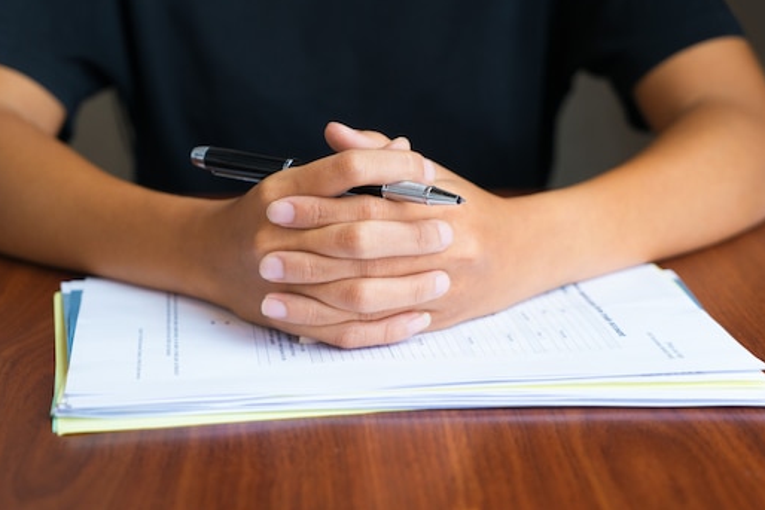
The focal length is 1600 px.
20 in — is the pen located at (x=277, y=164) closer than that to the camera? No
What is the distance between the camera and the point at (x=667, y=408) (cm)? 64.2 cm
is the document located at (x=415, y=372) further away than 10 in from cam Yes
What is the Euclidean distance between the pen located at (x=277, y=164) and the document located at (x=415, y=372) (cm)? 13.5 cm
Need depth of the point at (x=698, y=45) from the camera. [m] 0.916 m
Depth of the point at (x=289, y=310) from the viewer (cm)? 68.6 cm
